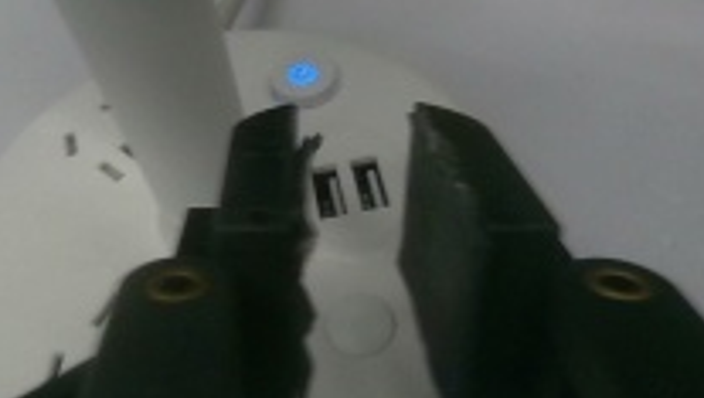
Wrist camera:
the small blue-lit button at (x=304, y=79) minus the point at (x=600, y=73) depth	-40mm
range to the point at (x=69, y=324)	136mm
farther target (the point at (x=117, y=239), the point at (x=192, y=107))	the point at (x=117, y=239)
